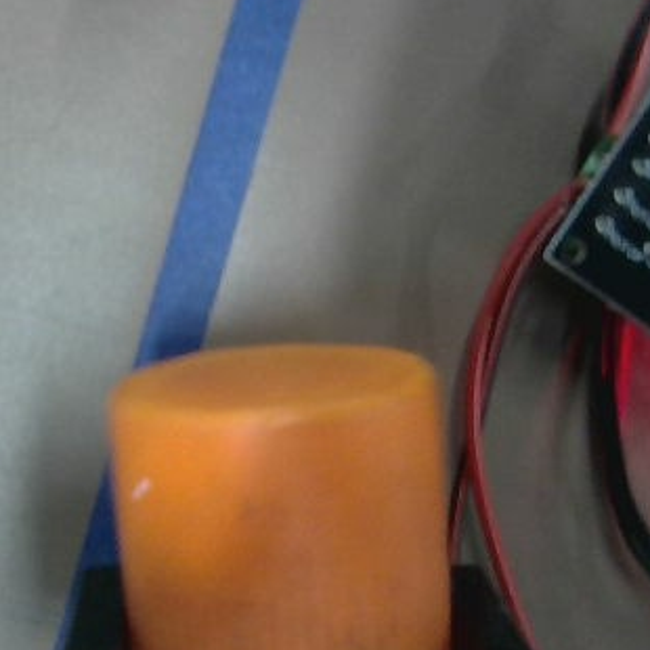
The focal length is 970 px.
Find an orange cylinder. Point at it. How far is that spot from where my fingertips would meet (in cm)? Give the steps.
Where the fingertips would meet: pixel (280, 620), depth ≈ 16.0 cm
Orange cylinder: pixel (279, 483), depth ≈ 11.3 cm
Forward = object depth − fingertip depth = 11.3 − 16.0 = -4.7 cm
Right of the fingertips ≈ -0.4 cm
Down from the fingertips ≈ -3.3 cm
Total distance = √(forward² + right² + down²) = √((-4.7)² + (-0.4)² + (-3.3)²) = 5.8 cm
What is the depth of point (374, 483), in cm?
11.5
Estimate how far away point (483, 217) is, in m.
0.156
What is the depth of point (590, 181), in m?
0.138
